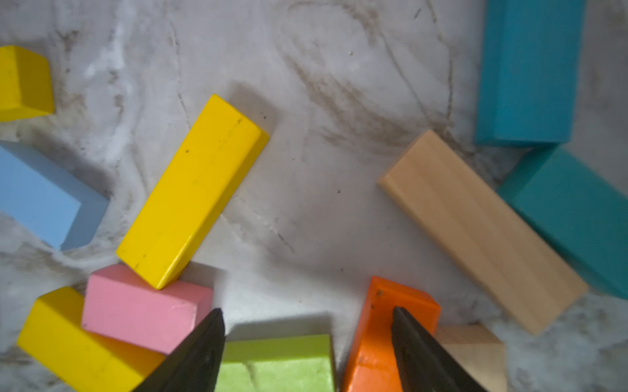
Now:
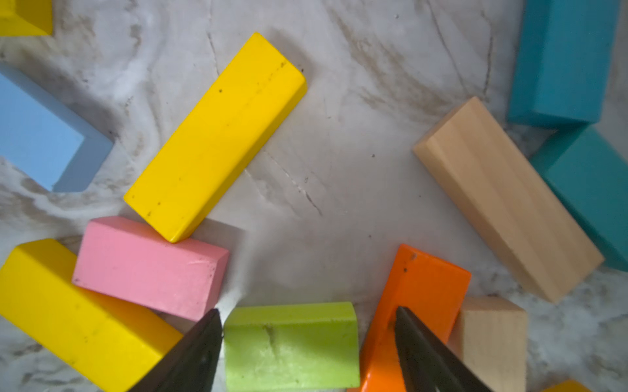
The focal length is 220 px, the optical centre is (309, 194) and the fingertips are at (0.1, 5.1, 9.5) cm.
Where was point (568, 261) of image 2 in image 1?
[546, 291]
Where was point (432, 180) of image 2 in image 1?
[399, 211]
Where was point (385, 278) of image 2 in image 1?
[359, 311]
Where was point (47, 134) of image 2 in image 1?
[50, 201]
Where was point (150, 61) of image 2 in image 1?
[133, 125]
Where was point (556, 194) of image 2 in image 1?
[529, 221]
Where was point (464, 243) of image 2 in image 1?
[438, 272]
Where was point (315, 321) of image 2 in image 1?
[290, 357]
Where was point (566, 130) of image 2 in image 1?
[538, 150]
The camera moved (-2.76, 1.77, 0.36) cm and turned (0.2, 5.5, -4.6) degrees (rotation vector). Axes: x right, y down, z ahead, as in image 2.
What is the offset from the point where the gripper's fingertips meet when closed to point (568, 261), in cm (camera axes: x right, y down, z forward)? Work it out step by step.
Match in image 1: (546, 291)
Lens distortion: small
Corrected for the turn = (546, 291) rotated by (-0.2, -5.5, 4.6) degrees = (497, 300)
Parallax in x = 497 - 568 = -71 px
Pixels from centre = 497 - 309 = 188 px
Depth = (focal length · move right - pixels from centre · move ahead) / parallax = (220 · (-2.76) - 188 · 0.36) / (-71) = (-607.2 - 67.68) / (-71) = -674.88 / (-71) = 9.5 cm
Right of the camera ≈ 11.2 cm
Down from the camera ≈ 2.7 cm
From the fingertips = (right, down, depth) - fingertips = (11.2, 2.7, 9.5) - (0.1, 5.1, 9.5) = (11.1, -2.4, 0.0) cm
Would closing now pinch that exact spot? no
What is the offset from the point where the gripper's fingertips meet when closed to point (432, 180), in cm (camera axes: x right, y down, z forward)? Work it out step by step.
Match in image 1: (399, 211)
Lens distortion: small
Corrected for the turn = (399, 211) rotated by (-0.2, -5.5, 4.6) degrees = (374, 217)
Parallax in x = 374 - 432 = -58 px
Pixels from centre = 374 - 309 = 65 px
Depth = (focal length · move right - pixels from centre · move ahead) / parallax = (220 · (-2.76) - 65 · 0.36) / (-58) = (-607.2 - 23.4) / (-58) = -630.6 / (-58) = 10.9 cm
Right of the camera = (x - centre x) · depth / focal length = (432 - 309) · 10.9 / 220 = 6.1 cm
Down from the camera = (y - centre y) · depth / focal length = (180 - 194) · 10.9 / 220 = -0.7 cm
From the fingertips = (right, down, depth) - fingertips = (6.1, -0.7, 10.9) - (0.1, 5.1, 9.5) = (6.0, -5.8, 1.4) cm
Would closing now pinch that exact spot? no
